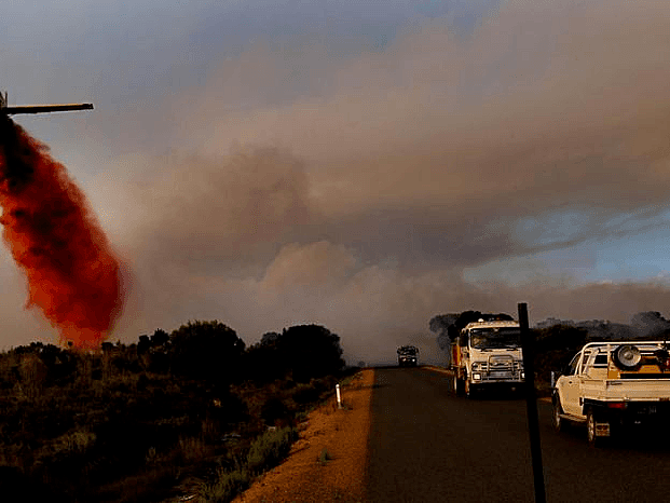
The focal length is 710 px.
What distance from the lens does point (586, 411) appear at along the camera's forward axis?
15.1 m

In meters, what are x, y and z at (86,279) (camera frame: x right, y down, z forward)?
(-15.06, 1.67, 42.26)

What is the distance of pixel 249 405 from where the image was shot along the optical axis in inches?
1411

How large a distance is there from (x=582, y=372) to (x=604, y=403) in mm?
2648

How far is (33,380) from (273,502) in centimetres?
2977

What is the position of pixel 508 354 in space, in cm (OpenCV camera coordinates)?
(622, 371, 2598)

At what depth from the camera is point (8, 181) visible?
36086 millimetres

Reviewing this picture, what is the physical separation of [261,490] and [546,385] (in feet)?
74.1

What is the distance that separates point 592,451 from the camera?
14.0 m

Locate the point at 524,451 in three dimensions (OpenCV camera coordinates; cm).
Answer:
(371, 393, 1419)

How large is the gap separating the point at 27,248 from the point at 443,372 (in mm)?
30850

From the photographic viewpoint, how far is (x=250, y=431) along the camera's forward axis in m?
23.6

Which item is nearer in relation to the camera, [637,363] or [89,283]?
[637,363]

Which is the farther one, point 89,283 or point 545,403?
point 89,283

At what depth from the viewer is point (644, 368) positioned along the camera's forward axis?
1537cm

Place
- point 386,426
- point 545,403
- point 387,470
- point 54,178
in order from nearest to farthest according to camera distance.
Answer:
point 387,470, point 386,426, point 545,403, point 54,178

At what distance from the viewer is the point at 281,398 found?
123 feet

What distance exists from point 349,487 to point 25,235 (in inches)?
1295

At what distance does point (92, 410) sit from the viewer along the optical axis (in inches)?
1101

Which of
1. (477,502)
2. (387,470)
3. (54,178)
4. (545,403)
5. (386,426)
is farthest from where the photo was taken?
(54,178)

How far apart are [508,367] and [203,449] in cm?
1181

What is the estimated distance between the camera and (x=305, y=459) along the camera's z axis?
14.6 meters

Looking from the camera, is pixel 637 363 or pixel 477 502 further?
pixel 637 363
